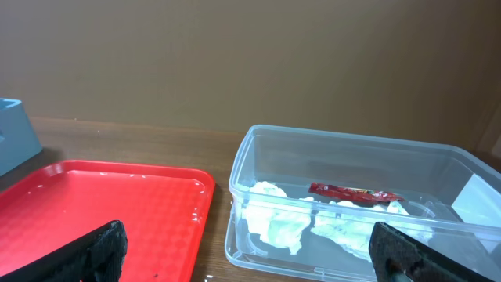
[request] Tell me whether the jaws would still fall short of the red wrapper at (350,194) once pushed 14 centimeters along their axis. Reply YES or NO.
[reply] YES
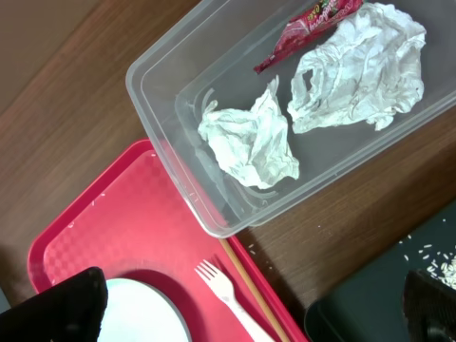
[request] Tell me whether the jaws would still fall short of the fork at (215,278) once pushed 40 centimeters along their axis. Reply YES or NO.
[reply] NO
